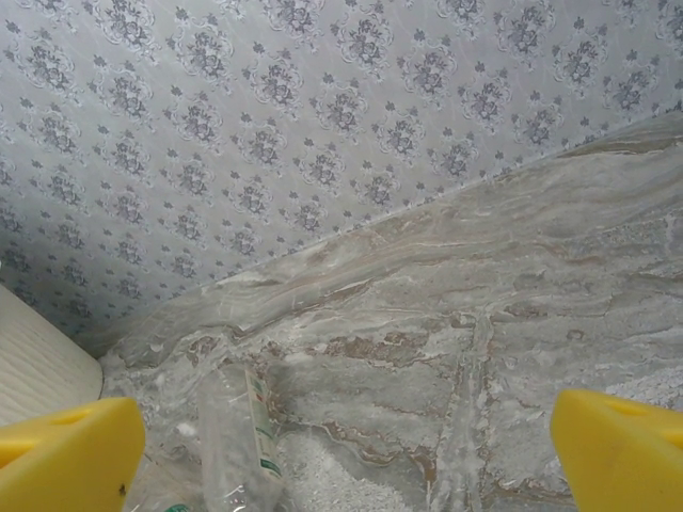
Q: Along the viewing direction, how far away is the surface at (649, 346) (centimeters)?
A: 34.4 cm
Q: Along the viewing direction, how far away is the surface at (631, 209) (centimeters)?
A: 44.5 cm
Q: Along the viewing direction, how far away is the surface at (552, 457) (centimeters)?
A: 31.8 cm
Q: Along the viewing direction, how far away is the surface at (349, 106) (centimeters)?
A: 52.8 cm
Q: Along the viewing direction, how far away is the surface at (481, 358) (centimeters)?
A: 39.8 cm
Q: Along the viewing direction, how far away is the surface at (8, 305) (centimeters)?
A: 51.9 cm
